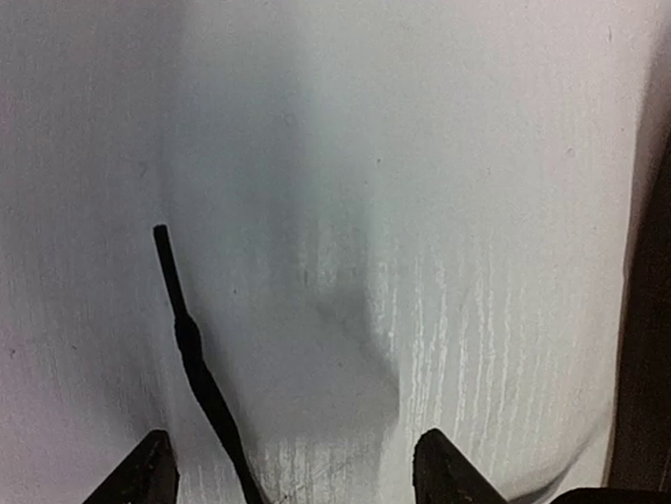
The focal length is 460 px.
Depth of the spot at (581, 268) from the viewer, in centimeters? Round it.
12 centimeters.
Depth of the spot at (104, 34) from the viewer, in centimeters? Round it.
8 centimeters.
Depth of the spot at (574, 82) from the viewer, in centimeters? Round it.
11 centimeters.
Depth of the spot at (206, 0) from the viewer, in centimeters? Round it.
8 centimeters.
